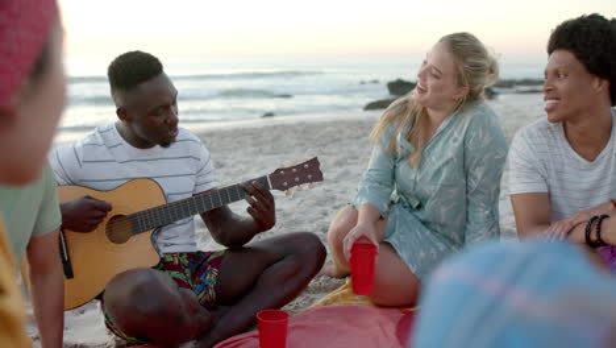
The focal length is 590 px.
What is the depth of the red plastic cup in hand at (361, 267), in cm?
263.0
